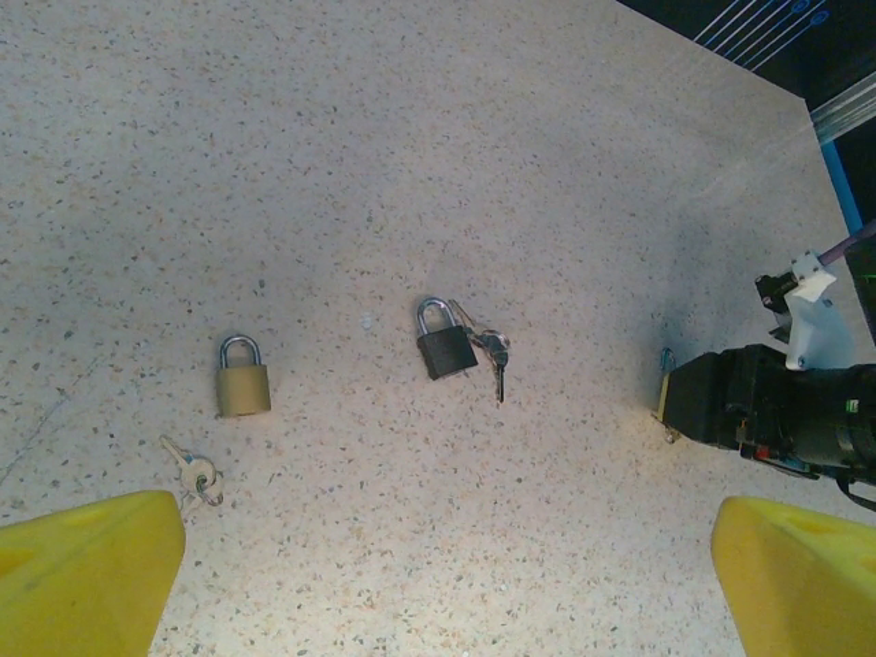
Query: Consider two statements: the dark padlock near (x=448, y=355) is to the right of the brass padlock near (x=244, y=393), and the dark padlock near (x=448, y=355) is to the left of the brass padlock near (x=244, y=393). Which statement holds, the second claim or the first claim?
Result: The first claim.
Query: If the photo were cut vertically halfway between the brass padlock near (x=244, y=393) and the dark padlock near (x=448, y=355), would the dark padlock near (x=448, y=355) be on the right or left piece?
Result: Right.
